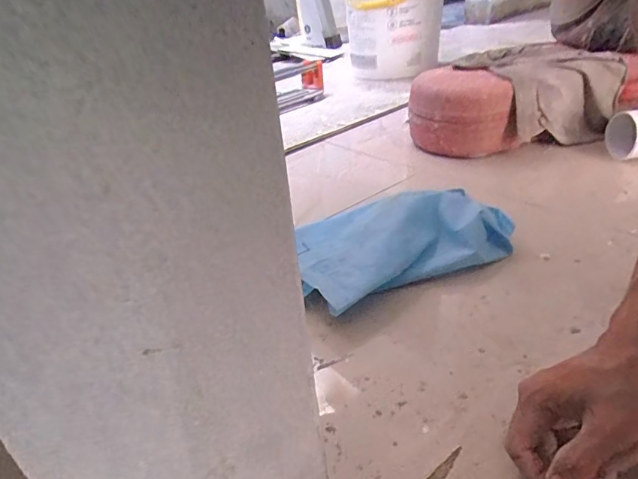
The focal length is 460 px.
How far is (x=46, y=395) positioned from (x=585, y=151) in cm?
93.3

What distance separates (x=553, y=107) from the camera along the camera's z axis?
830 mm

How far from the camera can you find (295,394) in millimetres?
215

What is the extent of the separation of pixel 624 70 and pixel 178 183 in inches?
37.49

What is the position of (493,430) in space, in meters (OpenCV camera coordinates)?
(0.145, 0.160, 0.389)

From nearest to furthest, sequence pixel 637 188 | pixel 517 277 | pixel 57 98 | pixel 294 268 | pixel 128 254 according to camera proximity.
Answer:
pixel 57 98, pixel 128 254, pixel 294 268, pixel 517 277, pixel 637 188

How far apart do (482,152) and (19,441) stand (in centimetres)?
84.3

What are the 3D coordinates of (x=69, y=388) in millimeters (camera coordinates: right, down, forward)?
(-78, 47, 136)

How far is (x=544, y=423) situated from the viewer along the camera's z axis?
0.34 meters

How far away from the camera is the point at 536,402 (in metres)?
0.34

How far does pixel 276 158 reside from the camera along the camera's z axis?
159mm

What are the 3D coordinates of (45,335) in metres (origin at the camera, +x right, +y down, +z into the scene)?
(-0.079, 0.028, 0.126)

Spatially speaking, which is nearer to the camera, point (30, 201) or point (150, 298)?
point (30, 201)

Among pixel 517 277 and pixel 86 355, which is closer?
pixel 86 355

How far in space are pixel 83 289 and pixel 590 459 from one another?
34.3 cm

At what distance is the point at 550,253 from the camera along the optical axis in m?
0.59

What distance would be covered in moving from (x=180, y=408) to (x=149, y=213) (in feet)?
0.27

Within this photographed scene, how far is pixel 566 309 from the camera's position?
508 mm

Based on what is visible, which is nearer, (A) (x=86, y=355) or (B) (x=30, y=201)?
(B) (x=30, y=201)

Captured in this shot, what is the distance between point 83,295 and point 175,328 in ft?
0.12

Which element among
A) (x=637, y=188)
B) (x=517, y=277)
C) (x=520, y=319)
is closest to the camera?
(x=520, y=319)

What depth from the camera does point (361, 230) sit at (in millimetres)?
594

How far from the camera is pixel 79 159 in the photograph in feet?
0.38
